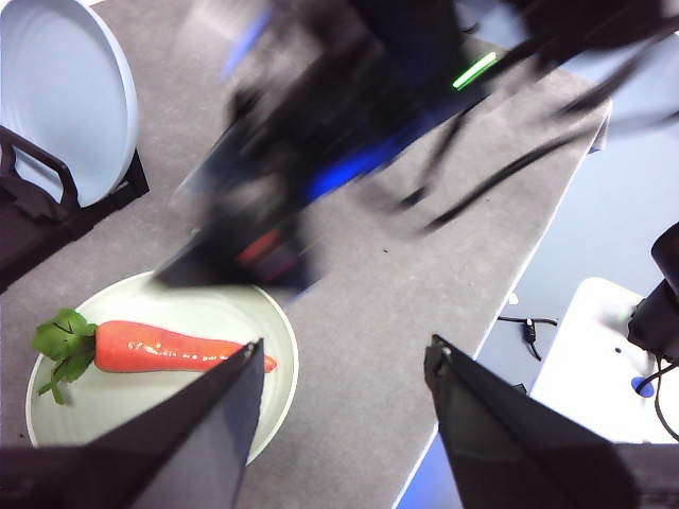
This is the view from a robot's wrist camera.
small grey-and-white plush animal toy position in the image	Not in this picture
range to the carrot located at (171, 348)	39cm
